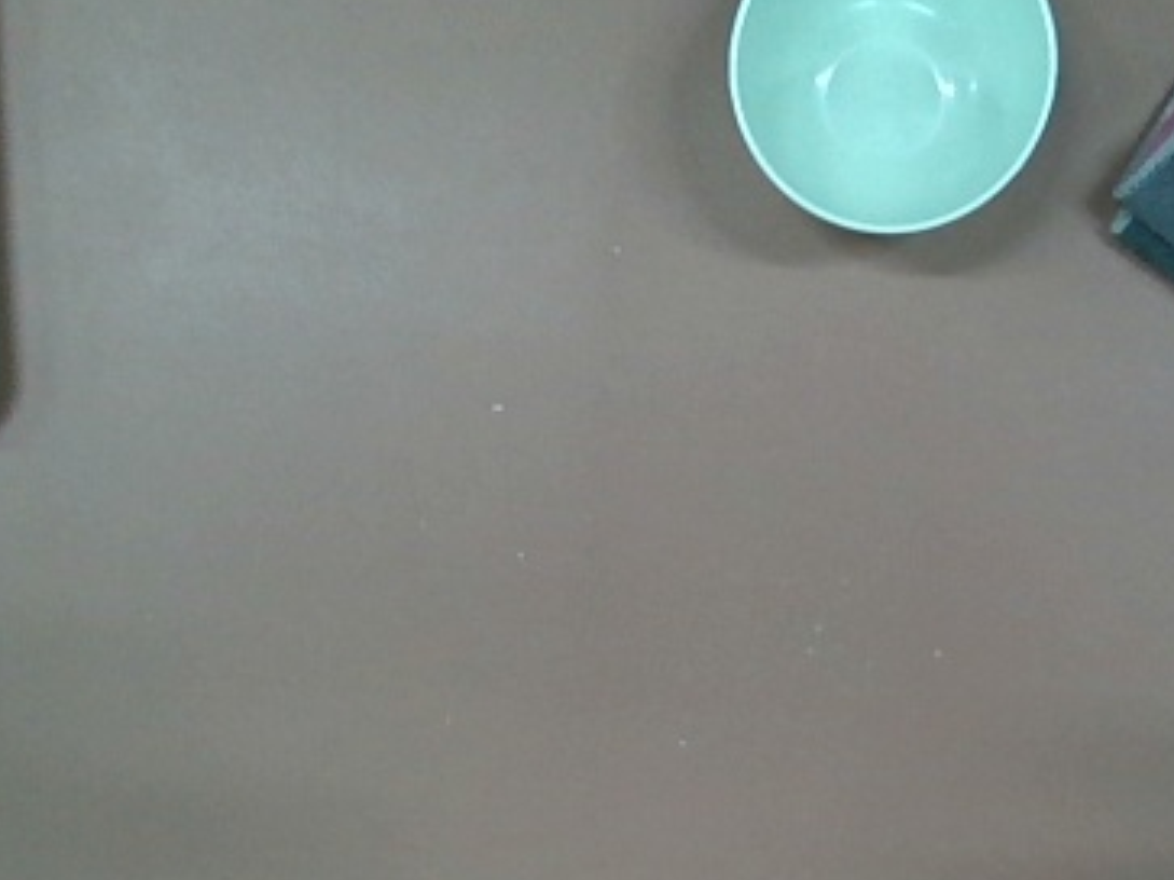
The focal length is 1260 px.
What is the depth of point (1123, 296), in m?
0.515
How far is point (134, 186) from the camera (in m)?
0.522
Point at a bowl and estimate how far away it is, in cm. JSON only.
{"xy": [891, 43], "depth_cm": 49.1}
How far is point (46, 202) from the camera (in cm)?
52.5
